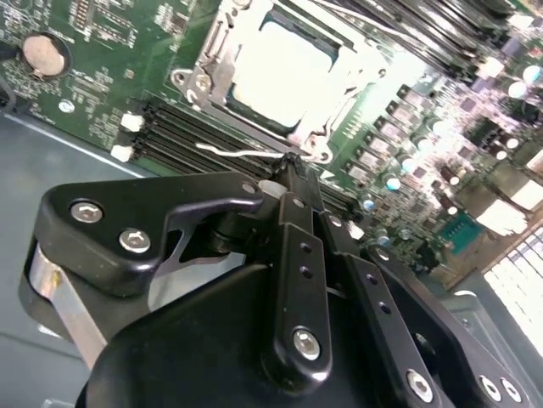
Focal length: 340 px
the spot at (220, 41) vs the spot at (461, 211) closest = spot at (220, 41)
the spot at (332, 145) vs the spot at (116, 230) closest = spot at (116, 230)
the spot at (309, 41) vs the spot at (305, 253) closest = spot at (305, 253)
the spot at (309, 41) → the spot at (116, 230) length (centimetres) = 13.9
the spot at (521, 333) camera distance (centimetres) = 17.2
